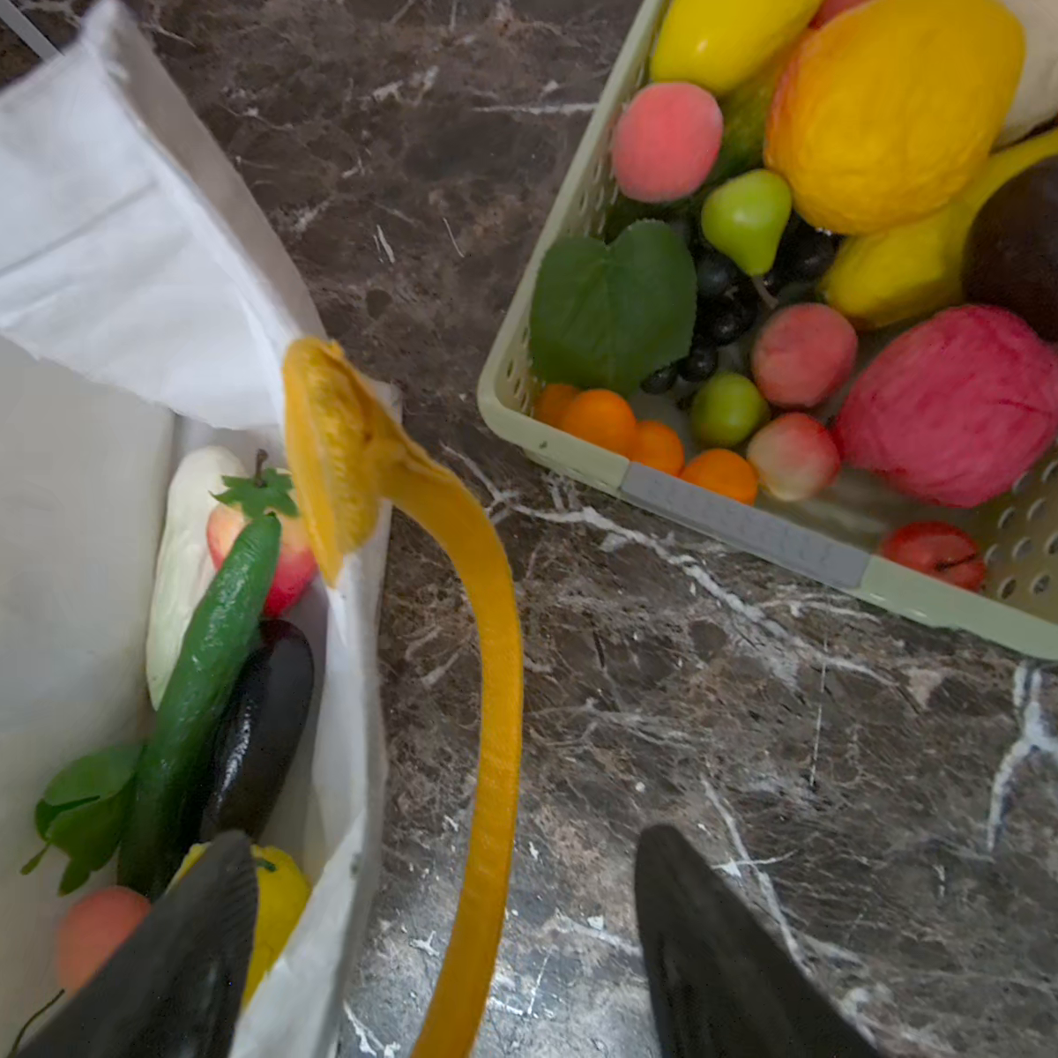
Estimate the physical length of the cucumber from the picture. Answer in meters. 0.179 meters.
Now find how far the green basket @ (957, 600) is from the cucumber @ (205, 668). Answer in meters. 0.272 meters.
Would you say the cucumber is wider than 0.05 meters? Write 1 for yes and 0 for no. 0
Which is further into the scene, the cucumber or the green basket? The cucumber.
